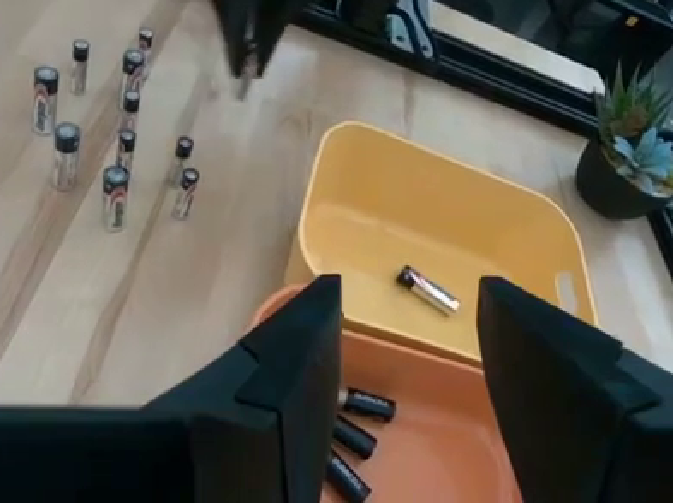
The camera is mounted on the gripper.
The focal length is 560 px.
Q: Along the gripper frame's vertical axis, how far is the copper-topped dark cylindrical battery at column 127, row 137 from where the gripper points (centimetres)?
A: 2.9 down
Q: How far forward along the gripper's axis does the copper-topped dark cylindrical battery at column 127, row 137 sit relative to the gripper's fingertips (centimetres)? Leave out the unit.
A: 23.8
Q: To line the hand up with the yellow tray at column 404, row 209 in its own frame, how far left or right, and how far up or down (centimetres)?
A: 2.3 right; 10.1 down
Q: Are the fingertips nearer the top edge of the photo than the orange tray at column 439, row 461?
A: yes
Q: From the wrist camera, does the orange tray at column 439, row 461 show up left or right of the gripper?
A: right
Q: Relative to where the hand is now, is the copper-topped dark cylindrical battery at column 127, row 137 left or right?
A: left
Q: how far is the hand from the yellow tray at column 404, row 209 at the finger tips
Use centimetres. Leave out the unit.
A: 31.6
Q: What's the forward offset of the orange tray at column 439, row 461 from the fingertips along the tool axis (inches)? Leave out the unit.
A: 6.2
